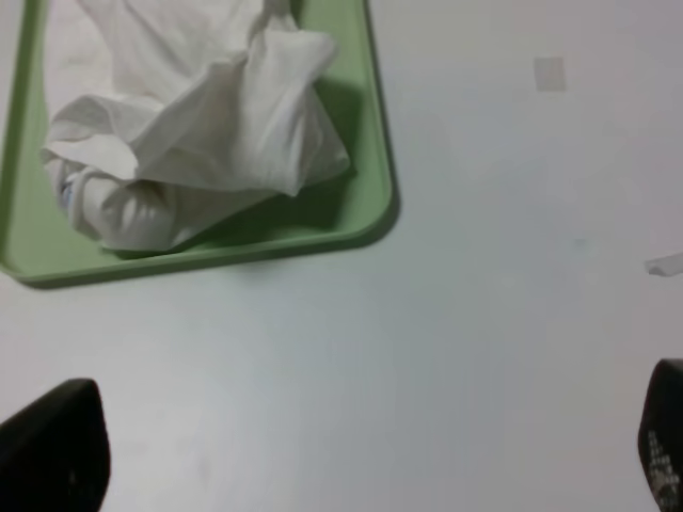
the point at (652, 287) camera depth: 369 millimetres
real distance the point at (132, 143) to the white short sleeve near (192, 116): 33 millimetres
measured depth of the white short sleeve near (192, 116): 322 millimetres
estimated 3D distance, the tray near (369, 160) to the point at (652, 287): 185 millimetres
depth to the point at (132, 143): 308 millimetres
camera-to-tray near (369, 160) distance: 424 millimetres
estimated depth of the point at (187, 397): 382 millimetres
